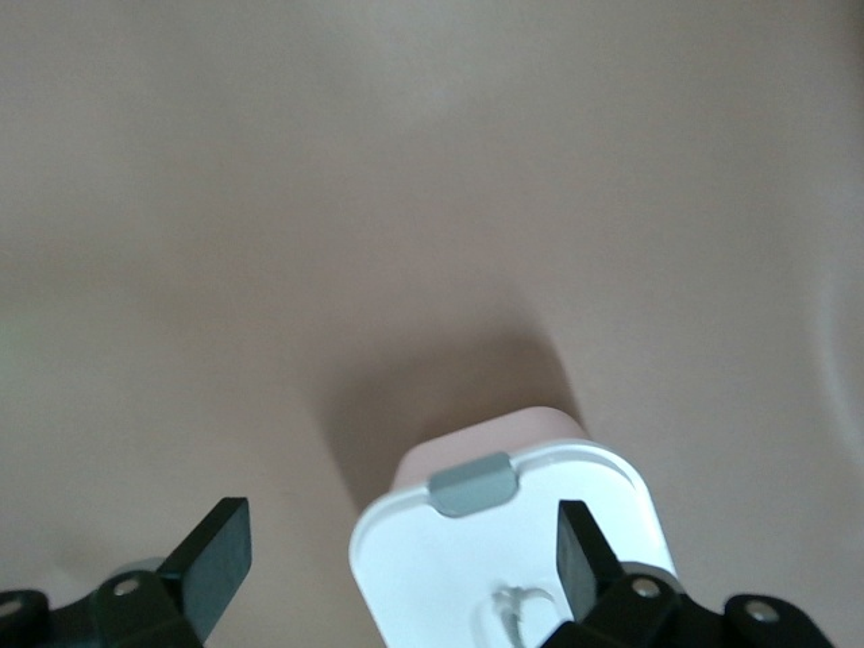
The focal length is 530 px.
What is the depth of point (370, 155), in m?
0.48
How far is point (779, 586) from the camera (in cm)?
57.5
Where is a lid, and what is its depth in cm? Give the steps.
Pixel: (454, 550)
Endpoints: (367, 600), (651, 503)
Apparent size = √((651 - 367)² + (600 - 503)²) = 300 px
Actual size ≈ 23.7 cm
Distance = focal length × actual size / apparent size = 530 × 23.7 / 300 = 41.9 cm
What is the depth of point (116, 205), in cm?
49.4
